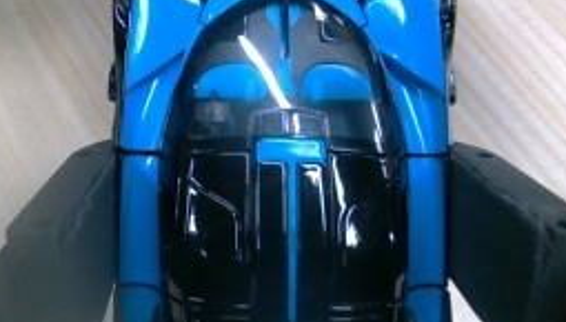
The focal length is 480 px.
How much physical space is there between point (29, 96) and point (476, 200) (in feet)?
0.45

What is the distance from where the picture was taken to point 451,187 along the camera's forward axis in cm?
8.6

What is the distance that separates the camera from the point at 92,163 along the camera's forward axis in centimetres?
7.7

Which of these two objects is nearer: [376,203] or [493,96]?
[376,203]

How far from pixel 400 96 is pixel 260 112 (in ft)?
0.08

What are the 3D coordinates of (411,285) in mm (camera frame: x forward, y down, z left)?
(83, 20, -21)

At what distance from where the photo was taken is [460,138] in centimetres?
15.8

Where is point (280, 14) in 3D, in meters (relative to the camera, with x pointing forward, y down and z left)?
(0.081, -0.025, 0.000)

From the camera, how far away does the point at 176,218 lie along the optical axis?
0.251 feet

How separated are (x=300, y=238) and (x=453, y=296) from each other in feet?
0.26

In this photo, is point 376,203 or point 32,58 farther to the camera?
point 32,58

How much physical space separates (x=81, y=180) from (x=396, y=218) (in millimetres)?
50

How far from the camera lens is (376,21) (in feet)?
0.27

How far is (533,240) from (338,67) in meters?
0.04

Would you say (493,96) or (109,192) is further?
(493,96)

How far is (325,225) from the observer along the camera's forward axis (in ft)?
0.24

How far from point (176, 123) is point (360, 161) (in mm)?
30

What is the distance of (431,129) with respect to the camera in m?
0.08

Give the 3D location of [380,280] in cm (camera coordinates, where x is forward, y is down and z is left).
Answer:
(7.8, 1.9, -1.5)

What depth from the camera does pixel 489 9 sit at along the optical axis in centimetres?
17.4

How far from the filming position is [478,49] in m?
0.17
